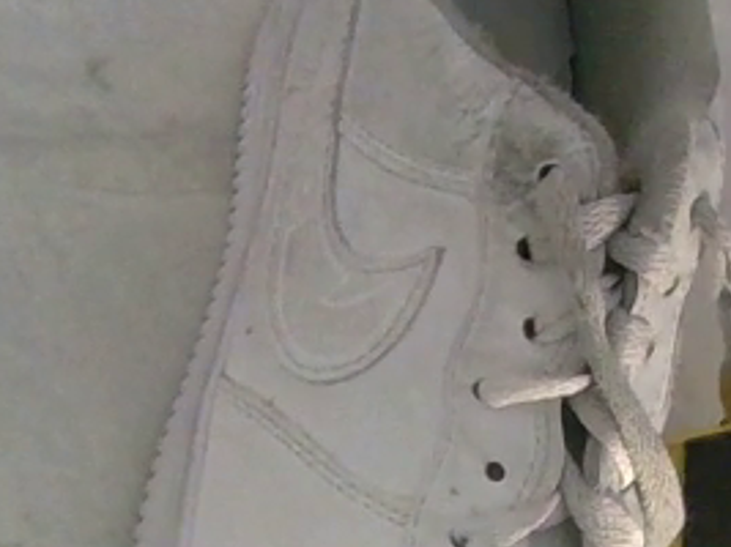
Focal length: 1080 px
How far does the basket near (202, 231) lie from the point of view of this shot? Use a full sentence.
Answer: No basket in view, so I can't say.
